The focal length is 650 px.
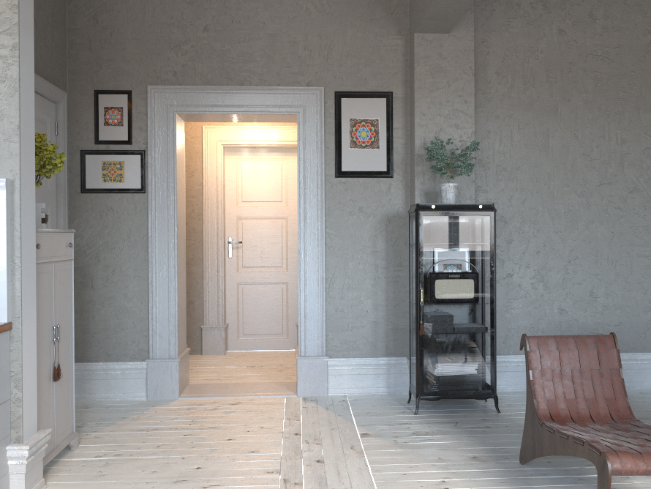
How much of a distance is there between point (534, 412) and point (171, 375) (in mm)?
2813

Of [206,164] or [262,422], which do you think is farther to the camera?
[206,164]

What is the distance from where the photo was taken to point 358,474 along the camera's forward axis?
3.38m

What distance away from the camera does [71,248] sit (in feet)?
12.6

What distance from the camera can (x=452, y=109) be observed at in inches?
193

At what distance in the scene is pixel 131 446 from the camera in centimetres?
387

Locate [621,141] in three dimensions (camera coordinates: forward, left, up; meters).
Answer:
(5.17, -2.39, 0.83)

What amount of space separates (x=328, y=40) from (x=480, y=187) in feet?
5.46

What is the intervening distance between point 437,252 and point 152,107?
2.43 meters

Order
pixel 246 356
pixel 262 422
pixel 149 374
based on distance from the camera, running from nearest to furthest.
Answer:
pixel 262 422
pixel 149 374
pixel 246 356

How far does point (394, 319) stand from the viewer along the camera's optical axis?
16.7 ft

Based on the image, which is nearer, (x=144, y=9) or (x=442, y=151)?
(x=442, y=151)

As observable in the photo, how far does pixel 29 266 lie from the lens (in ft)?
10.3

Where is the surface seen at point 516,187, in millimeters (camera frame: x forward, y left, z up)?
(5135, -1520, 458)

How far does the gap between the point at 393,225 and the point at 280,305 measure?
2343mm

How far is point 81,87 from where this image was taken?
4975mm

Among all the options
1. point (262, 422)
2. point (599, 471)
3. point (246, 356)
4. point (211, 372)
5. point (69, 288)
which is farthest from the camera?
point (246, 356)

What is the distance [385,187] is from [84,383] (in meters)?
2.77

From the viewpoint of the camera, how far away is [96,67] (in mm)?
4977

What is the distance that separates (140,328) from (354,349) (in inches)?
65.6

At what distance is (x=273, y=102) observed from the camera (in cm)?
502

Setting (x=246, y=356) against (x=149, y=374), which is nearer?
(x=149, y=374)

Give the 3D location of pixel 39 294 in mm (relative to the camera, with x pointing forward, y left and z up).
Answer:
(3363, 1472, -257)
